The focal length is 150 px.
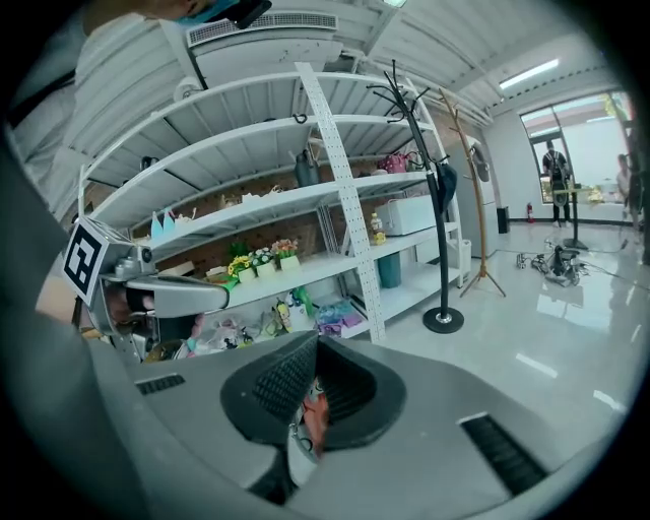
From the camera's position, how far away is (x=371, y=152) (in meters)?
1.32

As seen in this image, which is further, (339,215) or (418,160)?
(339,215)

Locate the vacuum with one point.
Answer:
(317,415)

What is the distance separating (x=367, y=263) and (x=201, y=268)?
1427mm

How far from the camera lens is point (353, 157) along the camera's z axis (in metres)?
1.31

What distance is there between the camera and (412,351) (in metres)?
0.75

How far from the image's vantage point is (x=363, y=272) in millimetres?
848

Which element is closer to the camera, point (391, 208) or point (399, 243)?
point (399, 243)

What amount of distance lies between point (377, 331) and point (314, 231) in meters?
0.99

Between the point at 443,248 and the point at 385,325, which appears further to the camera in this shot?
the point at 385,325

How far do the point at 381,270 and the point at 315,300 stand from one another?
66.0cm

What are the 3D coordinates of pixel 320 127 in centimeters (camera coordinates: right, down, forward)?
(-1.0, -72.4, 68.4)

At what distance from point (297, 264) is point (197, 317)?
85.8cm

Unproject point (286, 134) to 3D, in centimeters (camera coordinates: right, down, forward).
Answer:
(-20.4, -72.7, 73.2)

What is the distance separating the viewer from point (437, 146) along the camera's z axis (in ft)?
3.02

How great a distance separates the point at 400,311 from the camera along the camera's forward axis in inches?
37.76

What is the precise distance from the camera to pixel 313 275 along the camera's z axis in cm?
79.0

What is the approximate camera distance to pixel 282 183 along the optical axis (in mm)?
1282
